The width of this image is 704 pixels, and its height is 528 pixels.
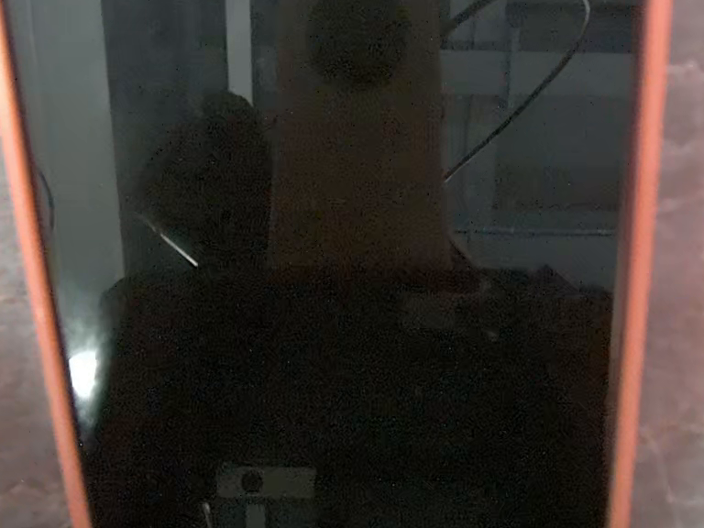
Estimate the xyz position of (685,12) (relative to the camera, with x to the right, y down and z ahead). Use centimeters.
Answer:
(4.1, -2.9, 7.5)

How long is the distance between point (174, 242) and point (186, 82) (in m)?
0.018

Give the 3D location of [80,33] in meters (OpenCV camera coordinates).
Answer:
(-0.032, -0.025, 0.070)

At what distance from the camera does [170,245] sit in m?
0.077

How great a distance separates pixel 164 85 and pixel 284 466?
1.93 inches

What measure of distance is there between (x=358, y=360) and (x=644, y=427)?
0.045 metres

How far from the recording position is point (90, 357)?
0.081 m

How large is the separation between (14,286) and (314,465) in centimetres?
4.8

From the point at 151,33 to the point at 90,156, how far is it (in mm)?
16

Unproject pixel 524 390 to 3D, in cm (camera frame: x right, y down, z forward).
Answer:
(2.2, 1.5, 8.2)

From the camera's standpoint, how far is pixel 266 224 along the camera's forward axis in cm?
7.7

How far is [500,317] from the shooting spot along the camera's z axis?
0.260 feet

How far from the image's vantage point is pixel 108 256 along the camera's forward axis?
0.254 feet

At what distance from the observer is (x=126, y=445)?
0.277ft

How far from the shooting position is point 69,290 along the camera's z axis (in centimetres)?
7.9

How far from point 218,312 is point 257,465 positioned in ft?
0.069

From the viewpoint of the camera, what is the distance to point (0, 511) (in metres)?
0.098

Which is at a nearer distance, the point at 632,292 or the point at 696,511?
the point at 632,292

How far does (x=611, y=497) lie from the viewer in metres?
0.083

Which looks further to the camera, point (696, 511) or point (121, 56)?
point (696, 511)
